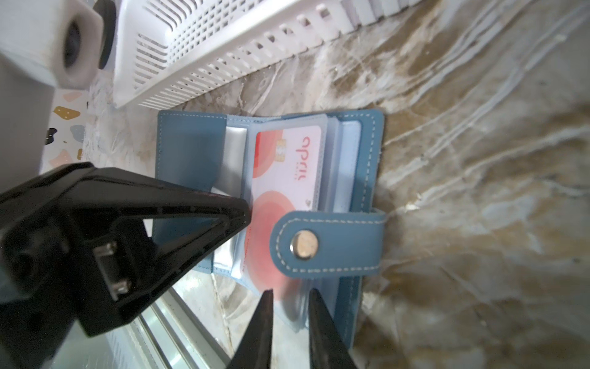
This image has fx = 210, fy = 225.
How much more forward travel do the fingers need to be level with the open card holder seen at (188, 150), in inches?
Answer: 3.0 in
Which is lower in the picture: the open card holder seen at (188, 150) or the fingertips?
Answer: the fingertips
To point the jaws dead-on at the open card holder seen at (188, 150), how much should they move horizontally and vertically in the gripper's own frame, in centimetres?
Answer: left 6.9 cm and up 4.2 cm
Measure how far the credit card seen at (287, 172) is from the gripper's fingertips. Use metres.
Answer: 0.057 m
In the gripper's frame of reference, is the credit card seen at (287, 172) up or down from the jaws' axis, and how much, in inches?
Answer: up 1.7 in
